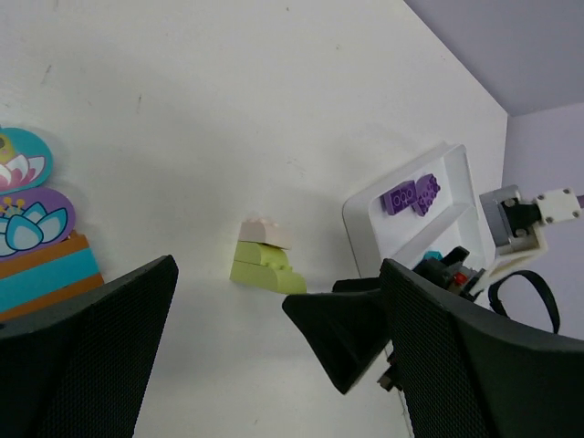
Q1. What's the remaining forward stroke to the purple lego seen at [400, 196]?
1. 12.6 cm 2. 25.5 cm
A1. 2

Q2. How far across, left or right, is the purple lego seen at [400, 196] from the jaws?
1. 15.1 cm to the right 2. 15.1 cm to the left
A2. 1

